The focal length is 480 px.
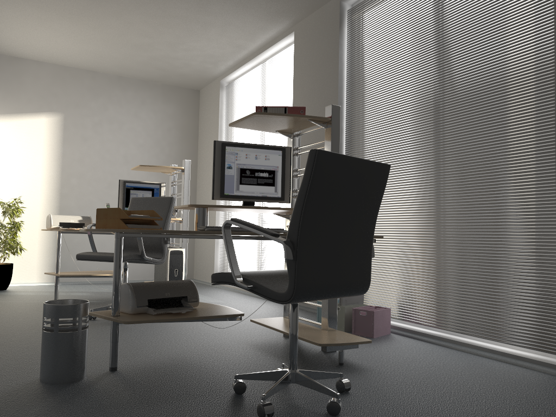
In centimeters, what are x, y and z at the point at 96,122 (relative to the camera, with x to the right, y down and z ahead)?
(-257, -121, 681)

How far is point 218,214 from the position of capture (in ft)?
22.4

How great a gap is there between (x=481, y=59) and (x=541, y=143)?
0.75 m

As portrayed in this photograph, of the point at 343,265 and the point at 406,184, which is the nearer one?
the point at 343,265

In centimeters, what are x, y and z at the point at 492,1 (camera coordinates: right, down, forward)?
(141, -136, 317)

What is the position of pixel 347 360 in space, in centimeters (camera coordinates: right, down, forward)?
(41, 89, 281)

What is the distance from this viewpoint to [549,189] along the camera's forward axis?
277 centimetres

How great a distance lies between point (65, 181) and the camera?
21.6 ft

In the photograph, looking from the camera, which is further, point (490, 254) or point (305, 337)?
point (490, 254)

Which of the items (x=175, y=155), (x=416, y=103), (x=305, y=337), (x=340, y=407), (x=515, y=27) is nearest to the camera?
(x=340, y=407)

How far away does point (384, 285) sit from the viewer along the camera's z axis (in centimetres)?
390

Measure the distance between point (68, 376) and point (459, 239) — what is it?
2.52 m

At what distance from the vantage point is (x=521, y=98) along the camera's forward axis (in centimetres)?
295

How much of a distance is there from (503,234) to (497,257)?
0.15 metres

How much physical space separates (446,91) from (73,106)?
5194 millimetres

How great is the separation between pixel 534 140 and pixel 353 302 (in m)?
1.73

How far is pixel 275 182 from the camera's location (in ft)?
10.3

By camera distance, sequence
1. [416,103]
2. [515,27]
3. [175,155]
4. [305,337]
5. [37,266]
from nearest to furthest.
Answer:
[305,337] < [515,27] < [416,103] < [37,266] < [175,155]

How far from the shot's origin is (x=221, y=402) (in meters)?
2.06

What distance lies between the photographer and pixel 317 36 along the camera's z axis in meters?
4.80

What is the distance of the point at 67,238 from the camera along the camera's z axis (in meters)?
6.57

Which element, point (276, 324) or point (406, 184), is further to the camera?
point (406, 184)

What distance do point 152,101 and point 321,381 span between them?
5829 mm
